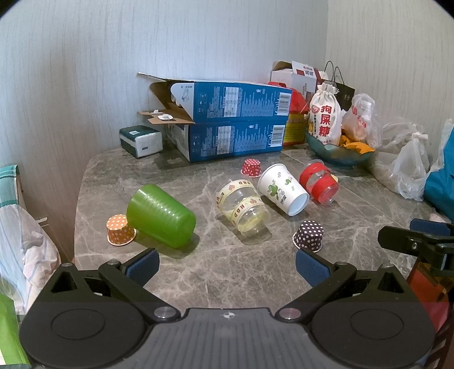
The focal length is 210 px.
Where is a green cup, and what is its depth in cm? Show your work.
Position in the image: (153, 212)
Opposite edges: (150, 236), (172, 197)
Apparent size = sqrt((172 - 150)^2 + (236 - 197)^2) = 45 px
True size: about 6.2 cm
Depth = focal length * true size / apparent size = 210 * 6.2 / 45 = 28.9 cm
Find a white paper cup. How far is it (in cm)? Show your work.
Position in the image: (278, 185)
Opposite edges: (263, 172), (305, 205)
Apparent size = sqrt((305 - 263)^2 + (205 - 172)^2) = 53 px
True size: about 9.7 cm
Depth = focal length * true size / apparent size = 210 * 9.7 / 53 = 38.4 cm
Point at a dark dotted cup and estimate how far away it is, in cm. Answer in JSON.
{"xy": [308, 236], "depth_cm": 28.9}
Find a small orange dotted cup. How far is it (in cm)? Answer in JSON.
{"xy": [120, 233], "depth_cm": 27.8}
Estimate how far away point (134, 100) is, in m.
0.578
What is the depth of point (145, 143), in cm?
53.9
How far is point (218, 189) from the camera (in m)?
0.419
